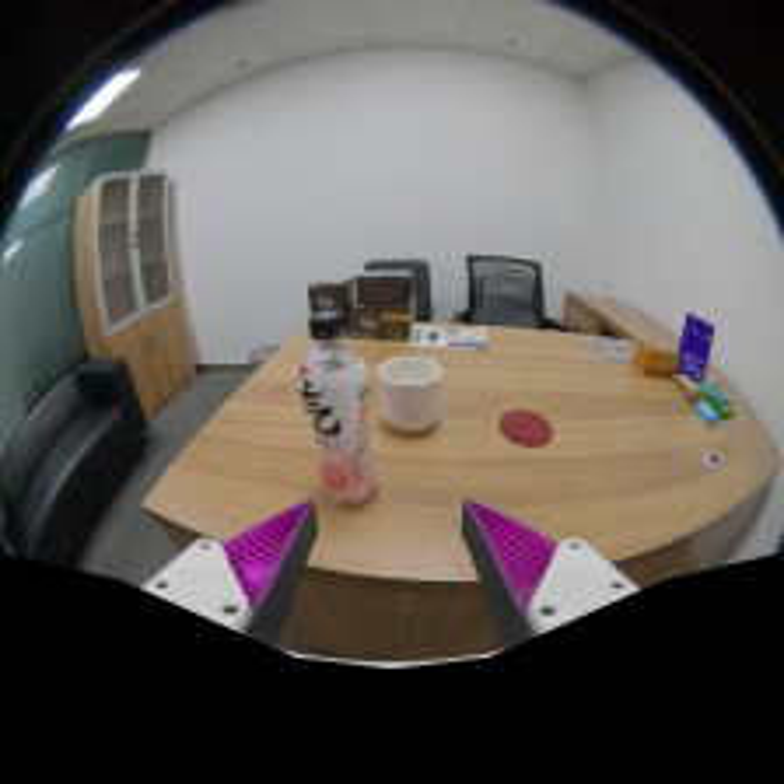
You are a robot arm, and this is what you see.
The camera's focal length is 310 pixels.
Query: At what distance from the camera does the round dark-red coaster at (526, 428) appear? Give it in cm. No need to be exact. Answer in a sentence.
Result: The round dark-red coaster at (526, 428) is at a depth of 44 cm.
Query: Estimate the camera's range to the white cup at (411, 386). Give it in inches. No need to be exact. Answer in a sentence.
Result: The estimated depth of the white cup at (411, 386) from the camera is 15 in.
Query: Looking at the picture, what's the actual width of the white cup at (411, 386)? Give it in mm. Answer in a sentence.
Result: The estimated width of the white cup at (411, 386) is 75 mm.
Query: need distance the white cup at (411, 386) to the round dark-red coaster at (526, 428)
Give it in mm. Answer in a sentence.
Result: distance from the white cup at (411, 386) to the round dark-red coaster at (526, 428) is roughly 200 mm
